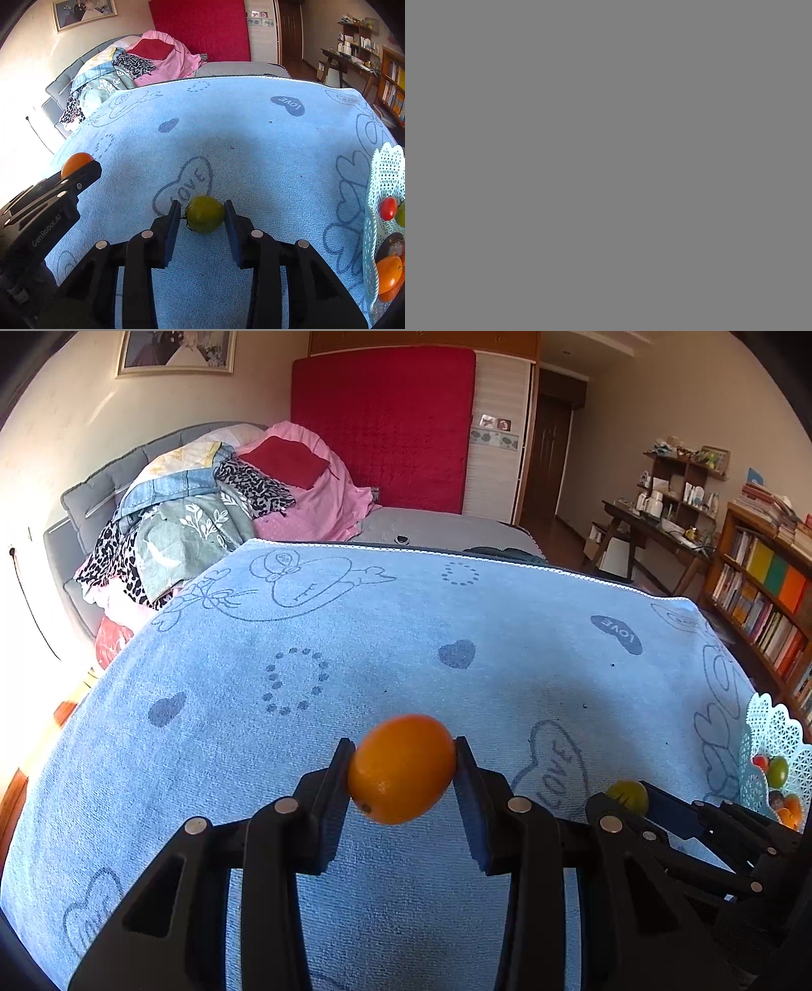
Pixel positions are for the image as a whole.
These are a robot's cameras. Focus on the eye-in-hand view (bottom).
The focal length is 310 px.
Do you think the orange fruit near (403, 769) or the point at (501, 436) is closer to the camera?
The orange fruit near (403, 769).
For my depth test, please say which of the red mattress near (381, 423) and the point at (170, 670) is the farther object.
The red mattress near (381, 423).
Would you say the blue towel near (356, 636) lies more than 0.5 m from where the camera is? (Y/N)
N.
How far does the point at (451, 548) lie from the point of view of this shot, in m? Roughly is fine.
1.42 m.
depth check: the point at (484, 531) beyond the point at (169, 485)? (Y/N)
Y.
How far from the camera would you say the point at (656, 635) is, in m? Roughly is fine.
0.31 m.
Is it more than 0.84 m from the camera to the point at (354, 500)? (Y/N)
Y.
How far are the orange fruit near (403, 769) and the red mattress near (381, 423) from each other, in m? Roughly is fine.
3.12 m.
